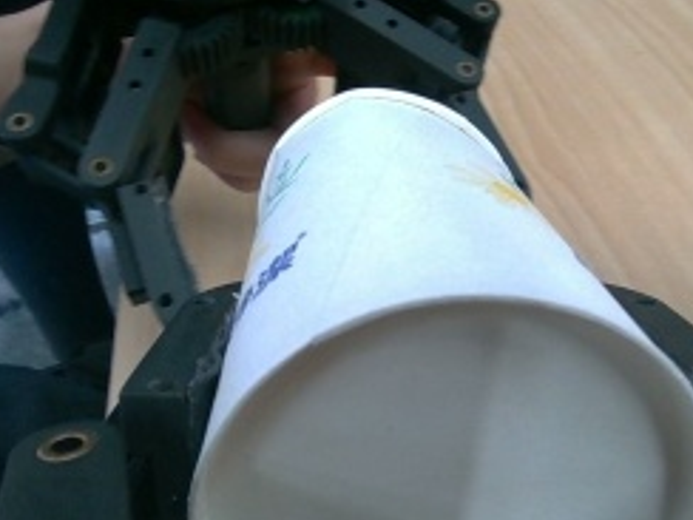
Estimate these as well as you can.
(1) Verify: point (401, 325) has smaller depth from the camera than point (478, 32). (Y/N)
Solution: Y
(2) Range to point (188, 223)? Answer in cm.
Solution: around 33.6 centimeters
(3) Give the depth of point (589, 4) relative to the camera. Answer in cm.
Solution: around 41.1 centimeters
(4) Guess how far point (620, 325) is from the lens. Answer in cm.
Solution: around 6.1 centimeters
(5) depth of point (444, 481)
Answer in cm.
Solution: around 6.7 centimeters
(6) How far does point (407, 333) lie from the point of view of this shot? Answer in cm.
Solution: around 6.2 centimeters
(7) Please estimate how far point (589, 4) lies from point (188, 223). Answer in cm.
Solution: around 29.7 centimeters
